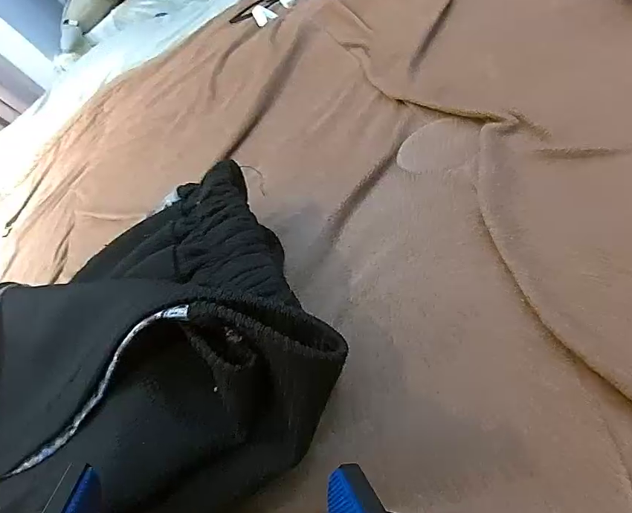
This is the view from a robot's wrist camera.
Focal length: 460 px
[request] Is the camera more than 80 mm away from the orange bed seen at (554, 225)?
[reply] yes
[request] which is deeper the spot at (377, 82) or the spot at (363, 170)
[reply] Comparing the spot at (377, 82) with the spot at (363, 170), the object at greater depth is the spot at (377, 82).
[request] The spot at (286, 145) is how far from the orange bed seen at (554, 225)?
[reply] The real-world distance between the orange bed seen at (554, 225) and the spot at (286, 145) is approximately 211 mm.
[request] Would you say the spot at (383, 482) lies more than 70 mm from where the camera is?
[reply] yes
